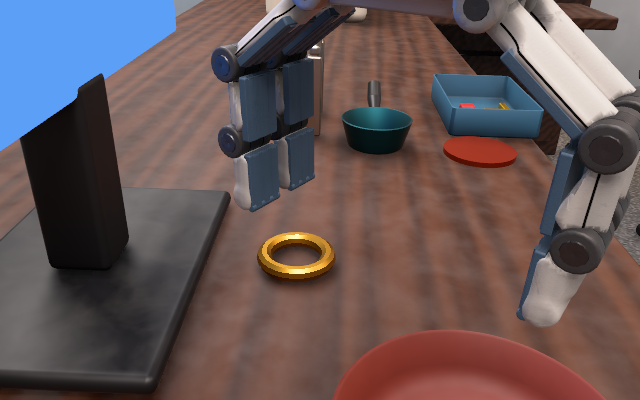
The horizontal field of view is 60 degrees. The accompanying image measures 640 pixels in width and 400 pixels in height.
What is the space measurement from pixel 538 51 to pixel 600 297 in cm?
45.3

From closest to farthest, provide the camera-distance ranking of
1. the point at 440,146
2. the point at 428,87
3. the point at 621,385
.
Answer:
1. the point at 621,385
2. the point at 440,146
3. the point at 428,87

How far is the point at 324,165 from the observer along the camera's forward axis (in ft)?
2.627

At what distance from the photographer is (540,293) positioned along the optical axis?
0.587ft

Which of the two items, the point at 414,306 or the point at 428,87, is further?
the point at 428,87

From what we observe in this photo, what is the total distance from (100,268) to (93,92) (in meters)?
0.163

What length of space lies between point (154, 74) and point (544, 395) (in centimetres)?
107.2

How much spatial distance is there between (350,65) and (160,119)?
551 mm

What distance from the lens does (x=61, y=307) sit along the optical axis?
47.4 centimetres

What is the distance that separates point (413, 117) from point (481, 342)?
2.135 feet

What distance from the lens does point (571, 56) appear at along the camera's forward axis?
17.6 cm

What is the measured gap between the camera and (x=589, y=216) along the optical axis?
0.537 ft

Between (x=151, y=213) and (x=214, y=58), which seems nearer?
(x=214, y=58)

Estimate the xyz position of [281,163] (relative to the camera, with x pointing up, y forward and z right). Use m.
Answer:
(0.018, 0.268, -0.019)

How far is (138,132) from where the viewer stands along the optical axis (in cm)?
90.2

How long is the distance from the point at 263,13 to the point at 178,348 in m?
1.749

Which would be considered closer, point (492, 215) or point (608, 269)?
point (608, 269)

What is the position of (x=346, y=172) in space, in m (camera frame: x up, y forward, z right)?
(0.039, 0.781, 0.037)

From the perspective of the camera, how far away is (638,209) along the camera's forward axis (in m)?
2.311

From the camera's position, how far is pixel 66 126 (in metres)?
0.451

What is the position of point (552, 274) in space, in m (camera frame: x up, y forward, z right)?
(-0.024, 0.175, 0.074)

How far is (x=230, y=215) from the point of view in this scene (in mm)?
662

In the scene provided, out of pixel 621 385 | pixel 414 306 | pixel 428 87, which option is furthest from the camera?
pixel 428 87
